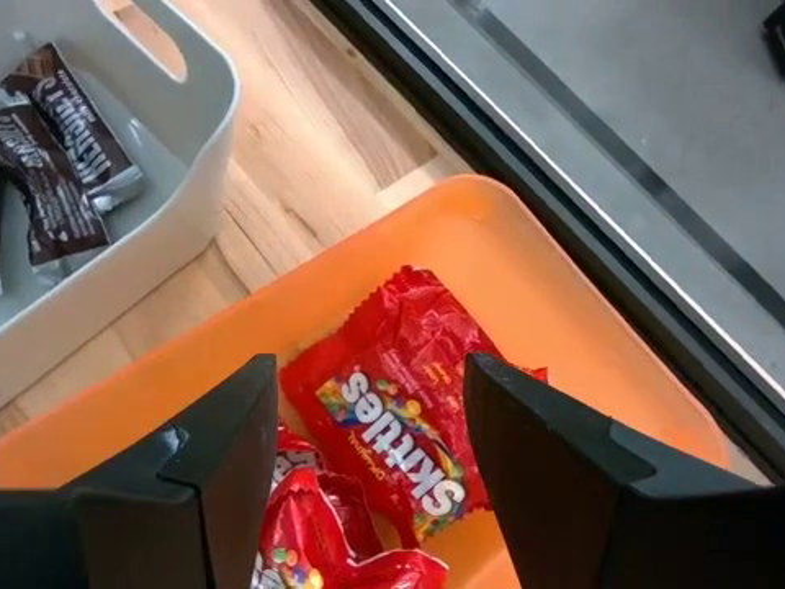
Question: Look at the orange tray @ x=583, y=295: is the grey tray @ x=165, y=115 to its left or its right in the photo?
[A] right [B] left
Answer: [B]

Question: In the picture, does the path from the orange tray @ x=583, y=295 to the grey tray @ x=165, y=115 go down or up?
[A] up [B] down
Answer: [A]

